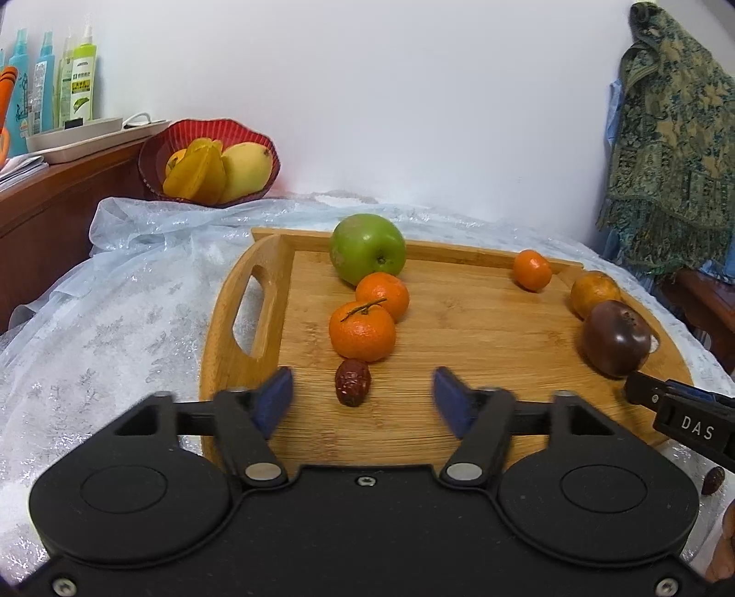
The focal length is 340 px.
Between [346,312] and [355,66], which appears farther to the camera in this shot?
[355,66]

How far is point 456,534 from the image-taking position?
0.143ft

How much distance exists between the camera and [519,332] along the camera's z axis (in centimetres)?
25.4

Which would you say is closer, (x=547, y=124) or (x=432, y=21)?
(x=432, y=21)

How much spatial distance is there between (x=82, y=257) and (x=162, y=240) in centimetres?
13.6

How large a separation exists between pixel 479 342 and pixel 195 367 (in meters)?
0.192

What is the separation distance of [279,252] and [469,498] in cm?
25.5

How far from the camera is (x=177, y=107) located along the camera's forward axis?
51.5cm

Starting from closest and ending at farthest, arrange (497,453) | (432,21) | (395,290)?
(497,453)
(395,290)
(432,21)

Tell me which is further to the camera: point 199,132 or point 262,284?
point 199,132

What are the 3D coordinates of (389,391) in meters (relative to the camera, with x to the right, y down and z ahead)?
(0.013, 0.058, 0.187)

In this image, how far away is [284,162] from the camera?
598 mm

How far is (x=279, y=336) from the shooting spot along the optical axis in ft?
0.692

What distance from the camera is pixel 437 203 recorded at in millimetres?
656

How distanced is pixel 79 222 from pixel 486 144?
26.92 inches

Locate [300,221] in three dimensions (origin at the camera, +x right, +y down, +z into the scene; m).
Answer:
(-0.078, -0.082, 0.400)

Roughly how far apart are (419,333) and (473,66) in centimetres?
55.0

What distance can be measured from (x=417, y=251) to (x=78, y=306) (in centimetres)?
32.2

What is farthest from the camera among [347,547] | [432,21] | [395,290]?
[432,21]

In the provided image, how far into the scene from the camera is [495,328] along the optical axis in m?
0.253

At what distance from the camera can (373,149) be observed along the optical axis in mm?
597

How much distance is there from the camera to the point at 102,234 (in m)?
0.290

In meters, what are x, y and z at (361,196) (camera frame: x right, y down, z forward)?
(-0.007, -0.170, 0.616)
